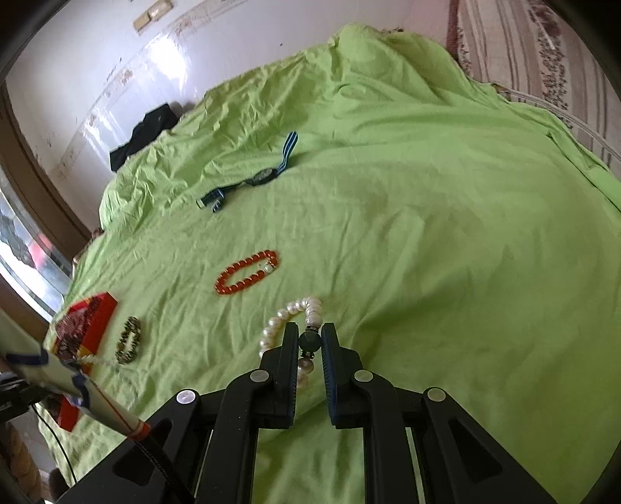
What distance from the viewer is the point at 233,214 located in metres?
0.325

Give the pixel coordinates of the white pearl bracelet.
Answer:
[287,314]

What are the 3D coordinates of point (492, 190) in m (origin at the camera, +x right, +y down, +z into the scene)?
(0.161, -0.066, 0.151)

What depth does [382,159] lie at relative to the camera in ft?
0.832

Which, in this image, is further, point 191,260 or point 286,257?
point 191,260

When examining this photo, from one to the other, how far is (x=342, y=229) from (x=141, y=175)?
61.4cm

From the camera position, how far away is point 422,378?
0.104 metres

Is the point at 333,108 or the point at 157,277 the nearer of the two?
the point at 157,277

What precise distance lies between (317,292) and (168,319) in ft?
0.578

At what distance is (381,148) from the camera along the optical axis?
26.3cm

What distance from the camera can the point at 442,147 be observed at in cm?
21.0

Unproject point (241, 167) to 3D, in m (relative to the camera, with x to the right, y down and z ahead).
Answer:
(-0.124, -0.192, 0.418)

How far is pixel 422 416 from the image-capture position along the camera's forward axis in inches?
2.43

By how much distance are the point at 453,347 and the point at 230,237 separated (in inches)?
10.46

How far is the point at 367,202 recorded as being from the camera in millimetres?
214

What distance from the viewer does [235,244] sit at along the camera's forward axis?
273mm

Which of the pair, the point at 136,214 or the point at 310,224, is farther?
the point at 136,214

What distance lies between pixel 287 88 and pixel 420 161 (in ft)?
1.068
